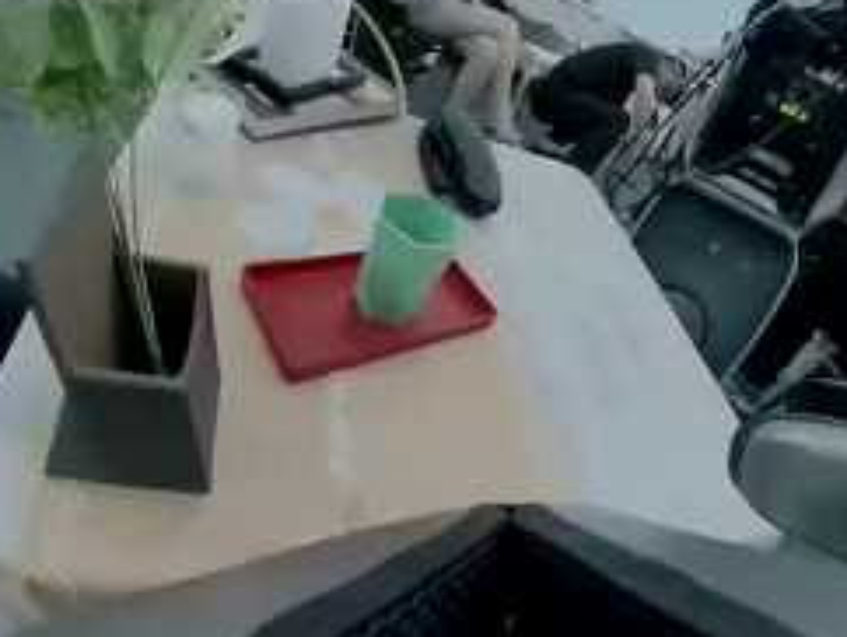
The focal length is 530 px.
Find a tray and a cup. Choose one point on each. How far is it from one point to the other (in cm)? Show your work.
Tray: pixel (327, 323), depth ≈ 38.3 cm
Cup: pixel (411, 257), depth ≈ 37.2 cm
Gap across the image ≈ 8.3 cm
Depth gap = 38.3 - 37.2 = 1.1 cm
Total distance = √(gap across the image² + depth gap²) = √(8.3² + 1.1²) = 8.4 cm
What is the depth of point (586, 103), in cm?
243.6
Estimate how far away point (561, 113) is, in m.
2.491
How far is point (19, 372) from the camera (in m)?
0.242
